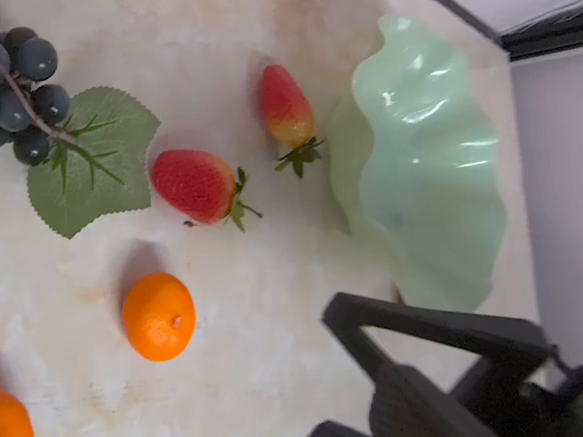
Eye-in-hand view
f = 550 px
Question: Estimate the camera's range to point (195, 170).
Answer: The distance from the camera to point (195, 170) is 13.2 inches.

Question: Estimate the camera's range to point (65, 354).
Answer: The distance from the camera to point (65, 354) is 11.4 inches.

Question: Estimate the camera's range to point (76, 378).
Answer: The distance from the camera to point (76, 378) is 11.5 inches.

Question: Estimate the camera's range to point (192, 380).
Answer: The distance from the camera to point (192, 380) is 14.2 inches.

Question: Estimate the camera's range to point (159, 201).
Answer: The distance from the camera to point (159, 201) is 13.6 inches.

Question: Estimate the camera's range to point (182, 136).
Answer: The distance from the camera to point (182, 136) is 14.2 inches.

